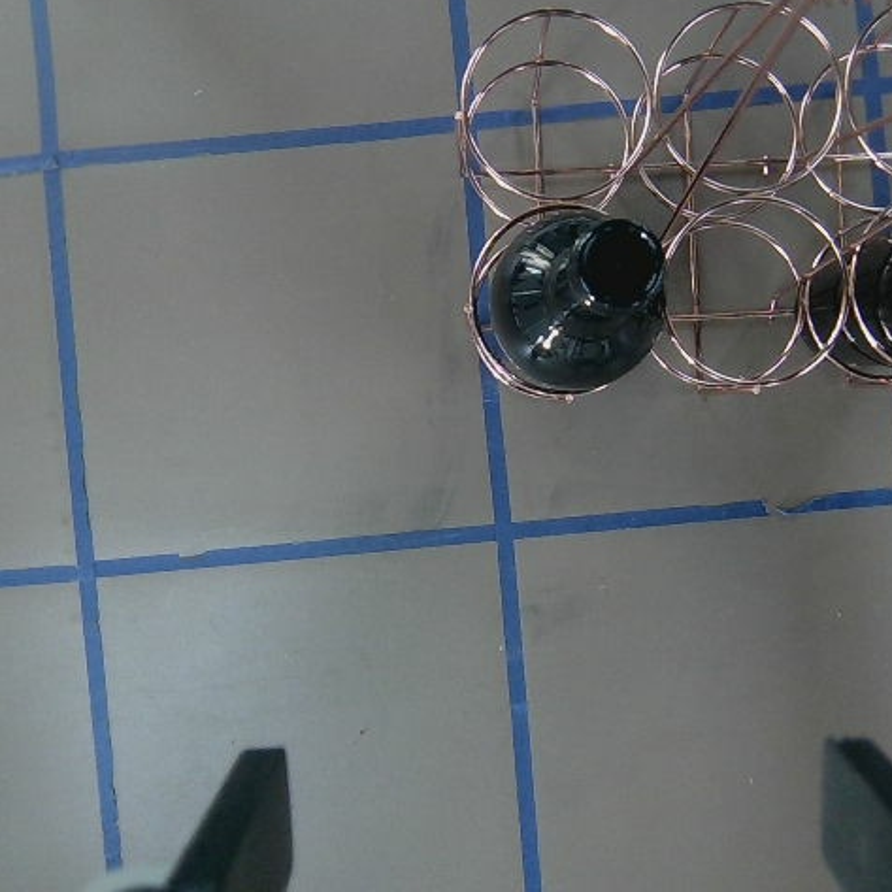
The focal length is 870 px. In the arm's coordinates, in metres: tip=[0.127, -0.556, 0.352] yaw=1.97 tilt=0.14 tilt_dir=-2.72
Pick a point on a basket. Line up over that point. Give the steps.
Basket: at (708, 174)
Where the gripper would land: (511, 564)
Error right in the picture ≈ 0.120 m
Error up in the picture ≈ 0.224 m
Picture right, in the arm's axes = (cos(yaw), sin(yaw)) = (cos(1.97), sin(1.97)) = (-0.389, 0.921)
Picture up, in the arm's axes = (-sin(yaw), cos(yaw)) = (-0.921, -0.389)
Move = error right × picture right + error up × picture up = 0.120 × (-0.389, 0.921) + 0.224 × (-0.921, -0.389) = (-0.253, 0.023) m
Target = tip + move = (0.127, -0.556) + (-0.253, 0.023) = (-0.126, -0.533) m
Distance to move = √((-0.253)² + 0.023²) = 0.254 m
Lined up before the move (within 0.02 m)? 0.254 ≥ 0.02, so no
